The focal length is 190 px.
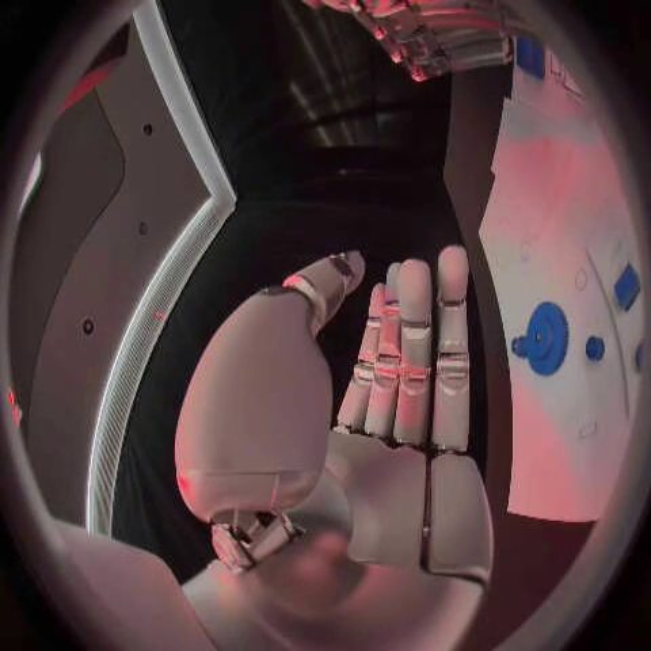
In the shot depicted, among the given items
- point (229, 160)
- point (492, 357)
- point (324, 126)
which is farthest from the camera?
point (229, 160)

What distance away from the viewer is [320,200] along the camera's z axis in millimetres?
920

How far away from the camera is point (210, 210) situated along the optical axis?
3.534ft

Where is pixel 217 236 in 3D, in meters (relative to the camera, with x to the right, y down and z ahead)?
(-0.778, -0.506, 1.104)

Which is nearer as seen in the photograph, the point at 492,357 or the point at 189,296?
the point at 492,357

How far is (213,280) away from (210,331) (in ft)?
0.94

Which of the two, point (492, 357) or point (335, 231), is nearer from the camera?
point (492, 357)

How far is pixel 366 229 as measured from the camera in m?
0.74

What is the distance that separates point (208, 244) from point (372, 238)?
1116mm

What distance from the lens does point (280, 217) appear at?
0.97 meters

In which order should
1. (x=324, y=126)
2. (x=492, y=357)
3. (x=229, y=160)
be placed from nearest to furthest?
(x=492, y=357)
(x=324, y=126)
(x=229, y=160)

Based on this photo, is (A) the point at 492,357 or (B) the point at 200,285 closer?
(A) the point at 492,357

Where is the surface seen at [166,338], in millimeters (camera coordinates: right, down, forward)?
(-977, 57, 858)

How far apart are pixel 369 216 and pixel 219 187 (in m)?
1.10

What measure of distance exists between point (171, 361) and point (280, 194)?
104.0 cm

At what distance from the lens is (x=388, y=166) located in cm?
75.9

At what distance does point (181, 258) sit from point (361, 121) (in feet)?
4.04

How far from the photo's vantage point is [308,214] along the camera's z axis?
35.50 inches

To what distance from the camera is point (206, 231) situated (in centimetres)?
107.5

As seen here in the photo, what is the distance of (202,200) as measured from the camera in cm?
101.4

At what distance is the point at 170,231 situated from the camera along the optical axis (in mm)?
890

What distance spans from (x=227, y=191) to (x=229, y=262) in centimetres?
57.3

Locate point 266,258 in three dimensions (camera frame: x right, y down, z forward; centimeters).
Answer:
(-31.0, -27.3, 87.0)
